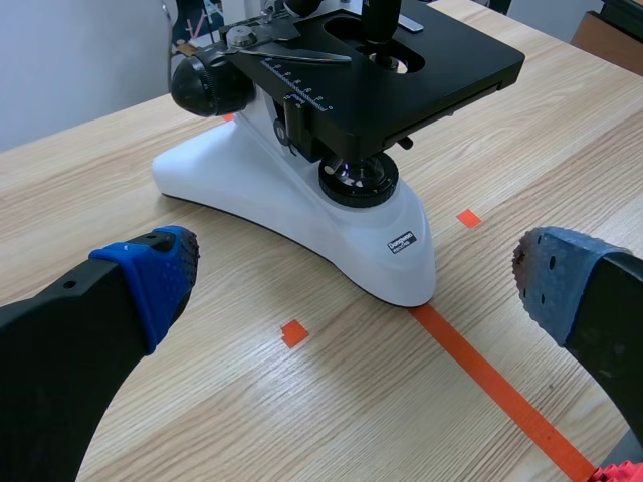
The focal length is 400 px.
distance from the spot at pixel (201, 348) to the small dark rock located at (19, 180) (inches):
Not found.
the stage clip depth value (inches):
9
